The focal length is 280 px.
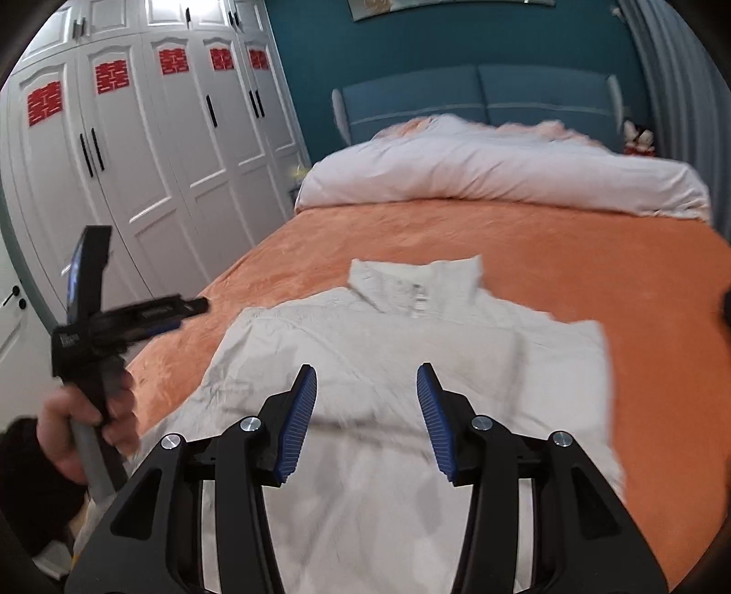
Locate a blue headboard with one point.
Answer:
(480, 96)

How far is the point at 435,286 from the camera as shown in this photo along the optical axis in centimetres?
42.5

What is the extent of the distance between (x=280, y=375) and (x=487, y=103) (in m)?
1.762

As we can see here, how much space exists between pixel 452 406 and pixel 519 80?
1.882m

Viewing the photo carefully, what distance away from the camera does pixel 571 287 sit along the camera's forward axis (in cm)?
39.8

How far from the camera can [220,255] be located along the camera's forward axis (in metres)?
1.458

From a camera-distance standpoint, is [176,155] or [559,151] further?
[176,155]

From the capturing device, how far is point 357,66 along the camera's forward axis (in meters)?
1.447

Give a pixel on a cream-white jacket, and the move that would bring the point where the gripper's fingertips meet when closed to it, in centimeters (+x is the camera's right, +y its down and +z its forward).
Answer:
(389, 329), offset (3.0, 0.6, 24.0)

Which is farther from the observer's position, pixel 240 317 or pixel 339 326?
pixel 240 317

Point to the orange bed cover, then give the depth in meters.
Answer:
(571, 256), 0.471 meters

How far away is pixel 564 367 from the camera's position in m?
0.244

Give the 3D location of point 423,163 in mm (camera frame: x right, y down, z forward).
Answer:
(195, -445, 848)

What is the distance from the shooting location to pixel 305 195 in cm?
113.0

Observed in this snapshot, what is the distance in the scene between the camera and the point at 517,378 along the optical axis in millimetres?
248

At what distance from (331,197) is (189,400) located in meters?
0.932

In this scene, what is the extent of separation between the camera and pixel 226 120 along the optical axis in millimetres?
1324

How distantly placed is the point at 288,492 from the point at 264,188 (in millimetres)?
1884

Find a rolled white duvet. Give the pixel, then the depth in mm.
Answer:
[494, 174], 737 mm

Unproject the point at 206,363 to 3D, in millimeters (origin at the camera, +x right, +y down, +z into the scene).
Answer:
(-298, 123, 460)

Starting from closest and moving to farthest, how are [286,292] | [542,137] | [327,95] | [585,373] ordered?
[585,373]
[286,292]
[542,137]
[327,95]
